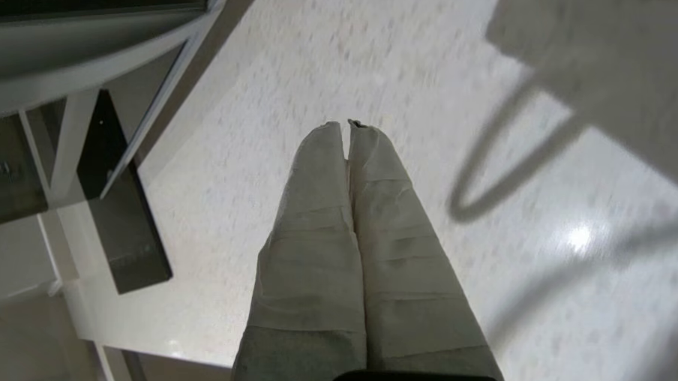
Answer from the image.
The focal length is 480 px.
Q: Please identify which of point x=139, y=40 and point x=23, y=355 is nearest the camera.
A: point x=139, y=40
Q: Is the gap between the camera and point x=70, y=58 smaller than 4 inches?
A: Nope.
Q: How far is point x=170, y=117 from me, looking through this camera? Measure in inches.
A: 14.2
Q: Calculate the distance from point x=671, y=261 to point x=142, y=178. Measure in inches.
A: 17.2
Q: What distance is there between point x=93, y=47 and point x=139, y=40? Measure in inches.
A: 0.8
Q: What distance separates point x=93, y=47 from the camera? Measure in inches.
A: 7.8
Q: Does point x=671, y=261 appear closer to the camera than point x=142, y=178 in this picture?
A: Yep.
Q: Measure point x=70, y=58 to point x=170, y=117, straight line. Measure in inches.
A: 6.7
